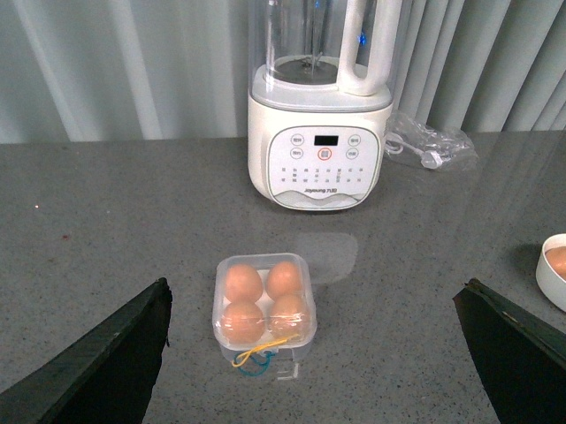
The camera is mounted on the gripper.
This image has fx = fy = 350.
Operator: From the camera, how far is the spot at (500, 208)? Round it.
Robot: approximately 58 centimeters
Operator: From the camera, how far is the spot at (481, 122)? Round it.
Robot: approximately 80 centimeters
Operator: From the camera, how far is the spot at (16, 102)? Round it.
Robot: approximately 66 centimeters
